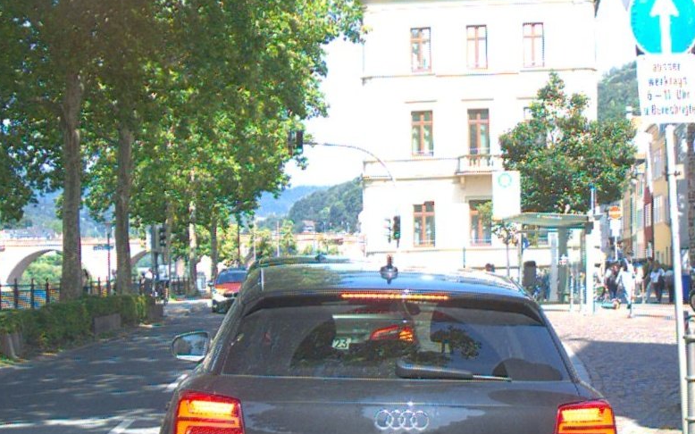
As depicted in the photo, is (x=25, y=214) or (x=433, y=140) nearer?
(x=25, y=214)

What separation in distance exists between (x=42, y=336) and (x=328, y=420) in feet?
86.4

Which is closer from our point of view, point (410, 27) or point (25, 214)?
point (25, 214)

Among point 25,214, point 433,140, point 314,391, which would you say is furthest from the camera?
point 433,140

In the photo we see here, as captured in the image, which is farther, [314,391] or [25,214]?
[25,214]

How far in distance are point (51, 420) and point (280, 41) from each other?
23.7 meters

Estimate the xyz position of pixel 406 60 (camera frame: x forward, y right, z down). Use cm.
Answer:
(6947, 282, -714)

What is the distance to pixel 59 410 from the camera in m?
15.9

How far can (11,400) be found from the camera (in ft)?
59.5

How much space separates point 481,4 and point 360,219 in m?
11.3

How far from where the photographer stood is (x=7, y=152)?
4852 centimetres

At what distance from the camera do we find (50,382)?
20.7 metres

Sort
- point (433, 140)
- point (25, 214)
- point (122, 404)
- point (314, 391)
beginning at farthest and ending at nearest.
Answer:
point (433, 140) → point (25, 214) → point (122, 404) → point (314, 391)

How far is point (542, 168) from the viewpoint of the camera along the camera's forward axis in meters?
42.9

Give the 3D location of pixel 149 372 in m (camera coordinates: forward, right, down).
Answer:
(21.59, -2.97, 2.23)

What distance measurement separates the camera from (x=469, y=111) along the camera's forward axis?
227ft

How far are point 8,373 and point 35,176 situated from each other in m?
24.6

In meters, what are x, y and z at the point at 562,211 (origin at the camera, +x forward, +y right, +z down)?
(44.05, 6.57, -0.16)

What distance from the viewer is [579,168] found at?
43.3 meters

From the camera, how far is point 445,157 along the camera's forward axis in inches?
2717

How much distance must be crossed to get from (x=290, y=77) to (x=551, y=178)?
27.1ft

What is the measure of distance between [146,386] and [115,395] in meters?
1.53

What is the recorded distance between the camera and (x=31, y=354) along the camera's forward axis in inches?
1097
